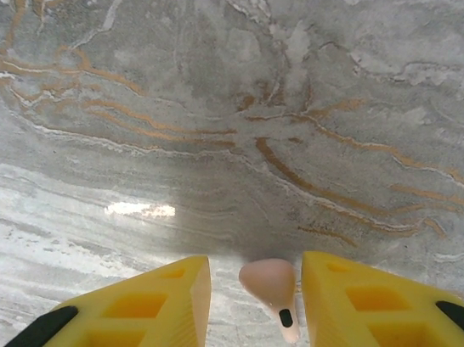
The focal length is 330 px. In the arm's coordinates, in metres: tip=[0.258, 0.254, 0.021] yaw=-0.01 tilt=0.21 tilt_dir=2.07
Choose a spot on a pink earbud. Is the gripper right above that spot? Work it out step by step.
Pink earbud: pixel (268, 279)
Going straight down, the gripper lands at: (258, 252)
Error right in the image ~ 0.003 m
Error up in the image ~ -0.005 m
Image right, in the arm's axes = (cos(yaw), sin(yaw)) = (cos(-0.01), sin(-0.01)) = (1.000, -0.010)
Image up, in the arm's axes = (-sin(yaw), cos(yaw)) = (0.010, 1.000)
Move = error right * image right + error up * image up = 0.003 * (1.000, -0.010) + (-0.005) * (0.010, 1.000) = (0.003, -0.005) m
Goal = tip + move = (0.258, 0.254) + (0.003, -0.005) = (0.261, 0.249) m
Length of the move = sqrt(0.003**2 + (-0.005)**2) = 0.006 m
Lined up (within 0.02 m)? 0.006 < 0.02, so yes
